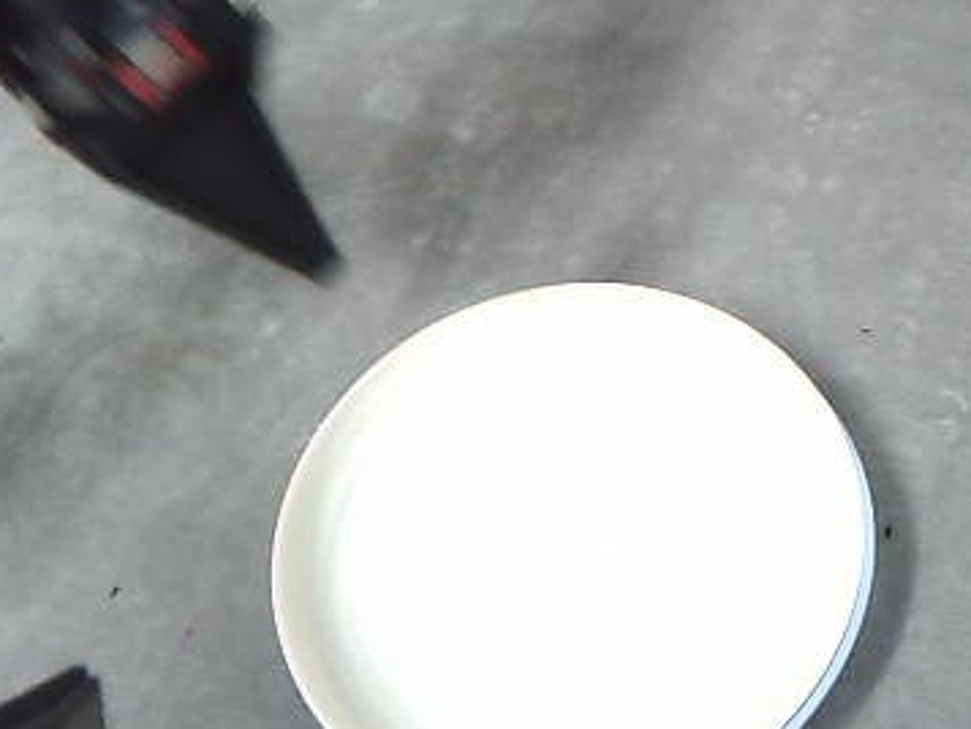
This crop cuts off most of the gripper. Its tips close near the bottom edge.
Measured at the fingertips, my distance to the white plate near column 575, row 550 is 31.8 cm.
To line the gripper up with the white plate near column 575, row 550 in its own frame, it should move 0.8 cm right and 13.4 cm down.
